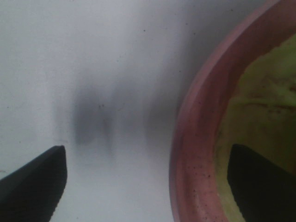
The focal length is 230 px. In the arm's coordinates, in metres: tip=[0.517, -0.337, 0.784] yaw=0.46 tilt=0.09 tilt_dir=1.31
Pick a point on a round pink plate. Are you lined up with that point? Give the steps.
Round pink plate: at (194, 139)
Where the gripper would land: (145, 146)
Error right in the picture ≈ 0.026 m
Error up in the picture ≈ 0.009 m
Picture right, in the arm's axes = (cos(yaw), sin(yaw)) = (cos(0.46), sin(0.46)) = (0.896, 0.444)
Picture up, in the arm's axes = (-sin(yaw), cos(yaw)) = (-0.444, 0.896)
Move = error right × picture right + error up × picture up = 0.026 × (0.896, 0.444) + 0.009 × (-0.444, 0.896) = (0.019, 0.020) m
New position = tip + move = (0.517, -0.337) + (0.019, 0.020) = (0.536, -0.317) m
Distance to move = √(0.019² + 0.020²) = 0.028 m
Lined up (within 0.02 m)? 0.028 ≥ 0.02, so no
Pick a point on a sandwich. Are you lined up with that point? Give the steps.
Sandwich: at (261, 106)
Where the gripper would land: (145, 146)
Error right in the picture ≈ 0.057 m
Error up in the picture ≈ 0.030 m
Picture right, in the arm's axes = (cos(yaw), sin(yaw)) = (cos(0.46), sin(0.46)) = (0.896, 0.444)
Picture up, in the arm's axes = (-sin(yaw), cos(yaw)) = (-0.444, 0.896)
Move = error right × picture right + error up × picture up = 0.057 × (0.896, 0.444) + 0.030 × (-0.444, 0.896) = (0.038, 0.052) m
New position = tip + move = (0.517, -0.337) + (0.038, 0.052) = (0.555, -0.285) m
Distance to move = √(0.038² + 0.052²) = 0.064 m
Lined up (within 0.02 m)? 0.064 ≥ 0.02, so no
